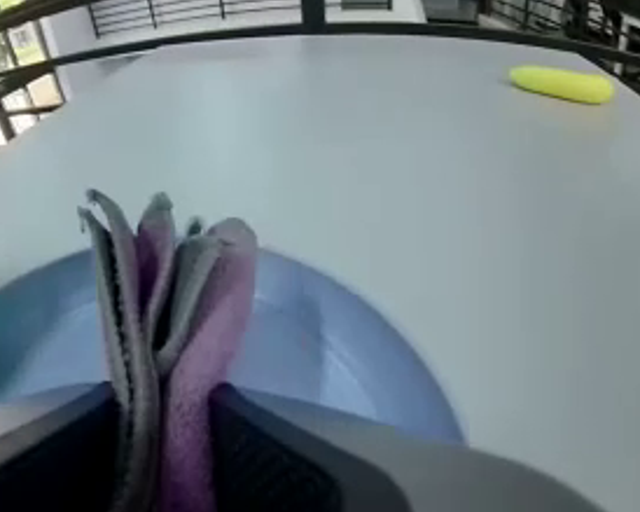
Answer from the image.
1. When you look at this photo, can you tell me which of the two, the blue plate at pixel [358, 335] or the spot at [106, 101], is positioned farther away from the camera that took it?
The spot at [106, 101].
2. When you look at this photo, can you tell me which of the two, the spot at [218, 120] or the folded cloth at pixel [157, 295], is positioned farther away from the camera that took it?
The spot at [218, 120].
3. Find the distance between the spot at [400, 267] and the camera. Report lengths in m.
Approximately 0.239 m.
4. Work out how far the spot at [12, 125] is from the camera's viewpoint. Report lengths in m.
Approximately 1.145 m.
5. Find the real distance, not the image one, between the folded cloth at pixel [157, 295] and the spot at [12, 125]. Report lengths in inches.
Approximately 71.6 in.
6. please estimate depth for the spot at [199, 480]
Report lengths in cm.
Approximately 9.3 cm.
